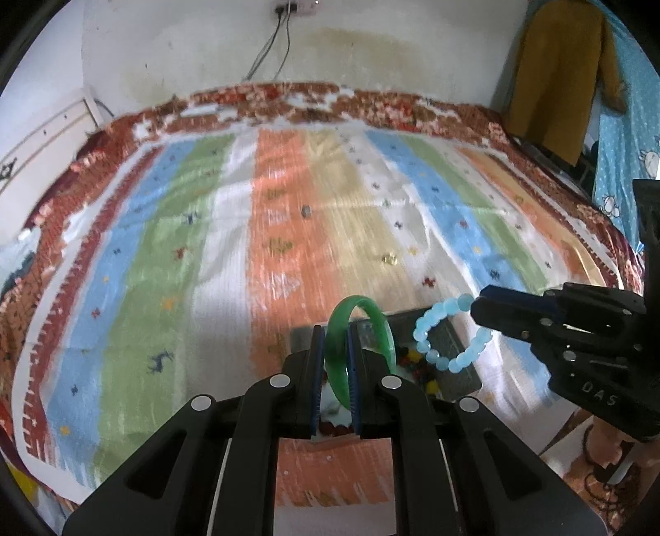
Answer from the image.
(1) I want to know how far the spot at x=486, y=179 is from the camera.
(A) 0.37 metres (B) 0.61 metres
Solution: B
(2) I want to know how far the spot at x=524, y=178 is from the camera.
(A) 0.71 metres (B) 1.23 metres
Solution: A
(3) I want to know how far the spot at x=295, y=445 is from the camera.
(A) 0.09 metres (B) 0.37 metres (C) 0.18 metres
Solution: C
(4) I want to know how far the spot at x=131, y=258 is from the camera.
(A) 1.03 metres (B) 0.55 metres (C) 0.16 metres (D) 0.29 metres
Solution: D
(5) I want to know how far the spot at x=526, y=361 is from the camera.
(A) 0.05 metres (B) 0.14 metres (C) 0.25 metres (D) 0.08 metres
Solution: C
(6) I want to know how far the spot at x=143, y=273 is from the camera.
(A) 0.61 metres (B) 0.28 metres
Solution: B
